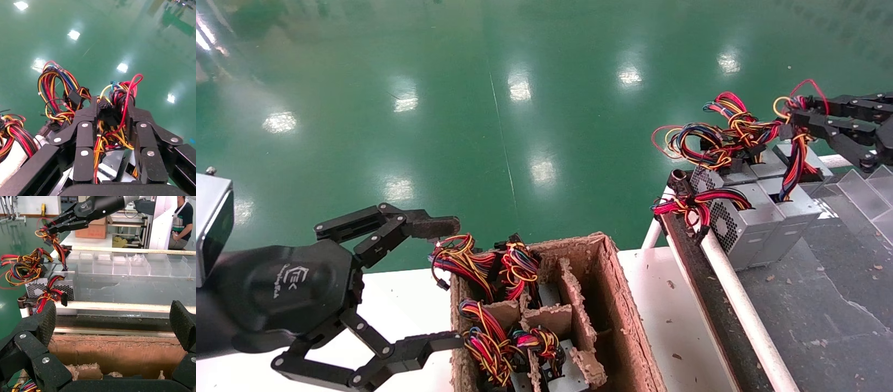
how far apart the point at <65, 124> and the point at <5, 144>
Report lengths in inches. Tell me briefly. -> Somewhere around 3.6 in.
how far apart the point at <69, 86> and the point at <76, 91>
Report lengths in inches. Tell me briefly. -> Somewhere around 0.5 in.
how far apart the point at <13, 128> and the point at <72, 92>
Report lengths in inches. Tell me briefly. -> Somewhere around 4.1 in.
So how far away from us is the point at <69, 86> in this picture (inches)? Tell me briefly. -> 11.4 in, roughly.
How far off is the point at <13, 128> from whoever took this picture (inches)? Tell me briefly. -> The camera is 10.5 in from the point at <13, 128>.
